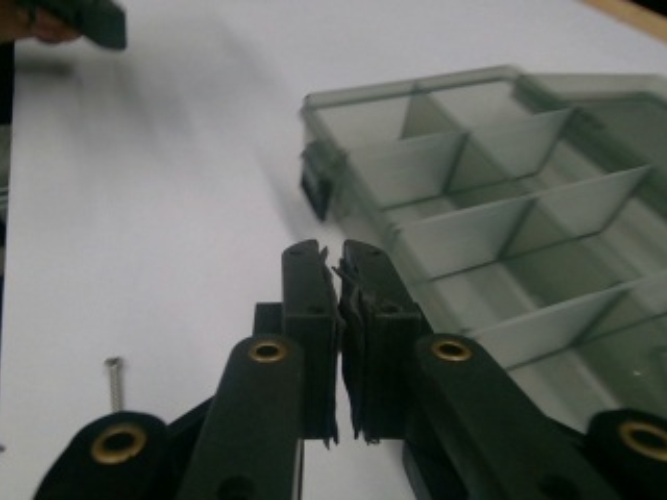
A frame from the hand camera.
quick q: the point at <507, 111> farther from cam than the point at <434, 430>? True or false?
True
I'm trying to figure out if the point at <605, 69> or the point at <609, 248> is closer to the camera. Which?
point at <609, 248>
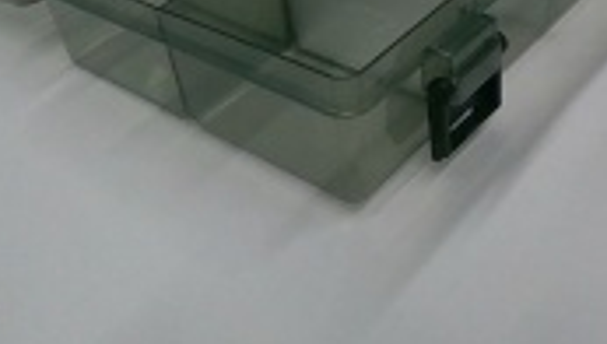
I'm trying to figure out if the point at <335, 191> or the point at <373, 71> is closer to the camera. Which?
point at <373, 71>
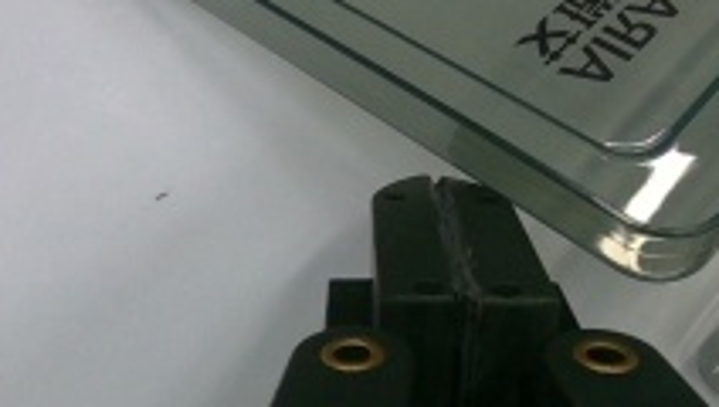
I'm trying to figure out if the point at <167, 354> or the point at <133, 120> is closer to the camera. Which?
point at <167, 354>
